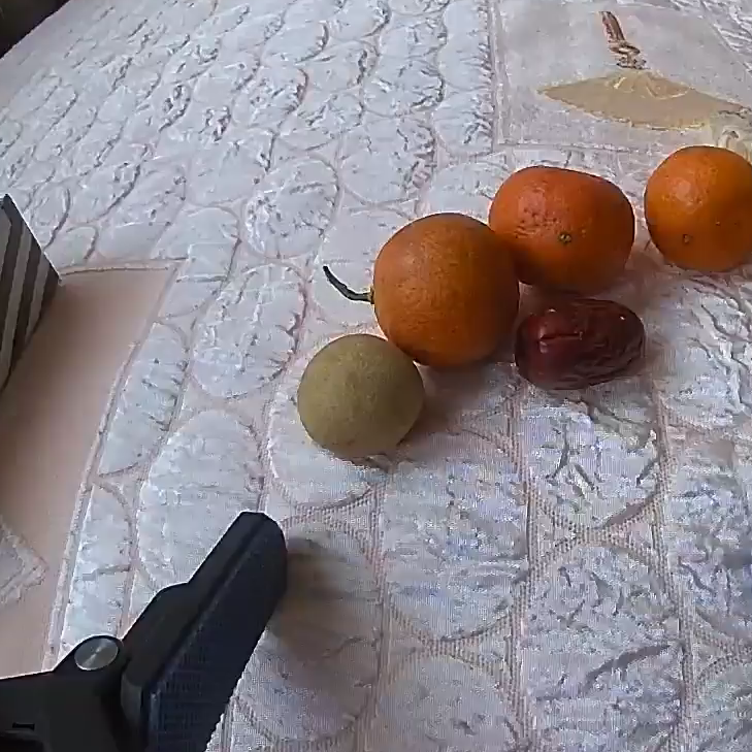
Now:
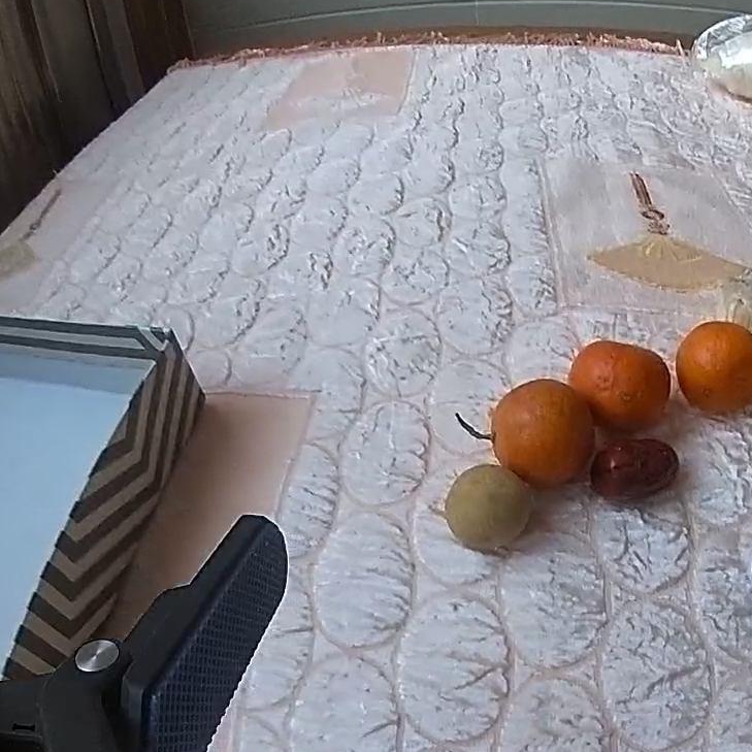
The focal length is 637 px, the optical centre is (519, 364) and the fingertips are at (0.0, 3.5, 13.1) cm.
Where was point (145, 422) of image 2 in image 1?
out of view
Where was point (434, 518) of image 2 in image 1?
[293, 412]
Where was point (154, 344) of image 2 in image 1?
out of view
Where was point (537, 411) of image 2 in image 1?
[426, 253]
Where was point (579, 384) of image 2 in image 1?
[498, 220]
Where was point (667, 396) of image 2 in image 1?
[631, 245]
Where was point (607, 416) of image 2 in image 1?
[538, 266]
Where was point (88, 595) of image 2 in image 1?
out of view
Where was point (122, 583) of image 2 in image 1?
out of view
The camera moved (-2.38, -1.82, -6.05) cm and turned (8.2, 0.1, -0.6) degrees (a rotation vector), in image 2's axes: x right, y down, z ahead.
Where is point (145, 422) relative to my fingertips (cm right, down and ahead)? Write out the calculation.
Same point in image 1: out of view, so can't triangulate
Estimated depth ≈ 18.1 cm
Right of the camera ≈ -12.2 cm
Down from the camera ≈ 1.9 cm
Offset = (right, down, depth) − fingertips = (-12.2, 1.9, 18.1) − (0.0, 3.5, 13.1) = (-12.2, -1.6, 5.0) cm
Would the fingertips close on that exact spot? no
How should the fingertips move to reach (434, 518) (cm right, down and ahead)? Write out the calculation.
Same point in image 1: (293, 412)
Lens distortion: small
Without the rotation = (293, 412) rotated by (-8.2, -0.1, 0.6) degrees = (286, 503)
Parallax in x = 286 − 434 = -148 px
Pixels from centre = 286 − 519 = -233 px
Depth = (focal length × move right − pixels from centre × move ahead) ÷ parallax = (637 × (-2.38) − (-233) × (-6.05)) ÷ (-148) = (-1516.06 − 1409.65) ÷ (-148) = -2925.71 ÷ (-148) = 19.8 cm
Right of the camera = (x − centre x) × depth ÷ focal length = (434 − 519) × 19.8 ÷ 637 = -2.6 cm
Down from the camera = (y − centre y) × depth ÷ focal length = (518 − 364) × 19.8 ÷ 637 = 4.8 cm
Offset = (right, down, depth) − fingertips = (-2.6, 4.8, 19.8) − (0.0, 3.5, 13.1) = (-2.6, 1.3, 6.7) cm
Would the fingertips close on that exact spot? no
